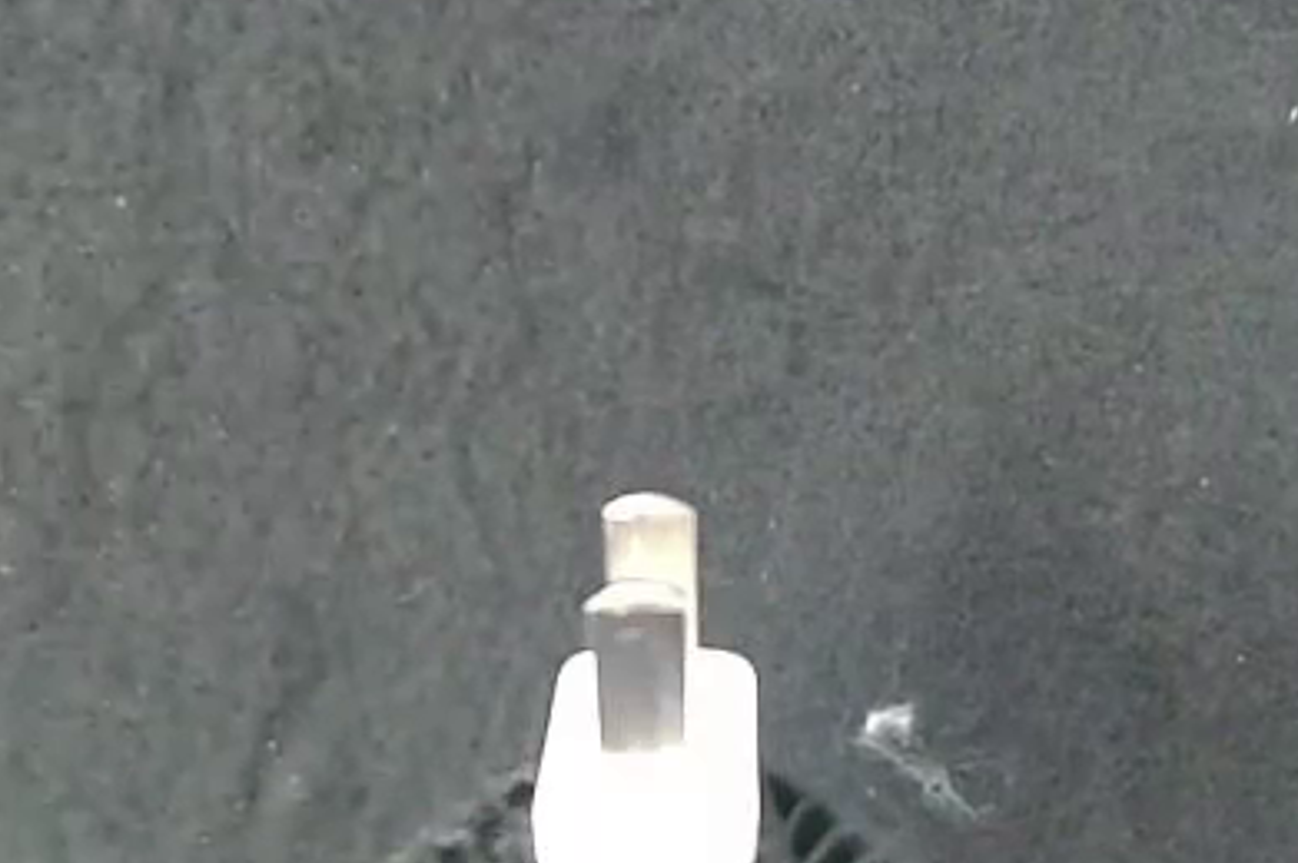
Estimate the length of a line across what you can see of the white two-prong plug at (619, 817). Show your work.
Real size ~ 1.7 cm
Edges: (536, 801), (755, 843)
Size in pixels = sqrt((755 - 536)**2 + (843 - 801)**2) = 223 px
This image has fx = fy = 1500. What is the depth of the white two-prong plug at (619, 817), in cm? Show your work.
Depth = focal length * real size / size in pixels = 1500 * 1.7 / 223 = 11.4 cm
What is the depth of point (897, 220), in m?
0.181
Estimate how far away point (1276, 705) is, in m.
0.178
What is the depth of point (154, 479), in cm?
17.5
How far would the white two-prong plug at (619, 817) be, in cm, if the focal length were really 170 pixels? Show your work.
Depth = focal length * real size / size in pixels = 170 * 1.7 / 223 = 1.3 cm
